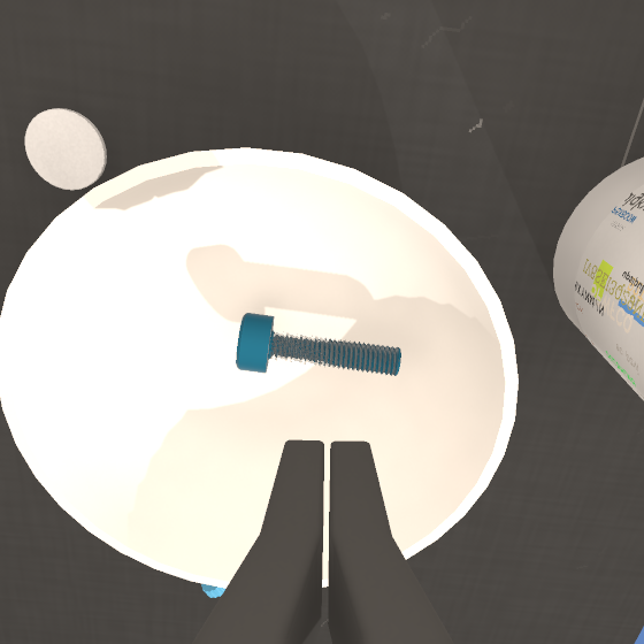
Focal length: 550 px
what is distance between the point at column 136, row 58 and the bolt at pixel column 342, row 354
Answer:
87mm
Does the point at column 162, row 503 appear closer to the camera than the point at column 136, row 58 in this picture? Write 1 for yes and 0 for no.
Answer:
0
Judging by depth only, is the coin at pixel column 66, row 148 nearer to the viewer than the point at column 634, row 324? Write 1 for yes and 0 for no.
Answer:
0
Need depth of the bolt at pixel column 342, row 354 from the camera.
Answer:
145mm
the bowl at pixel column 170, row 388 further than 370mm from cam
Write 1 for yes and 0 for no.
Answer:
0
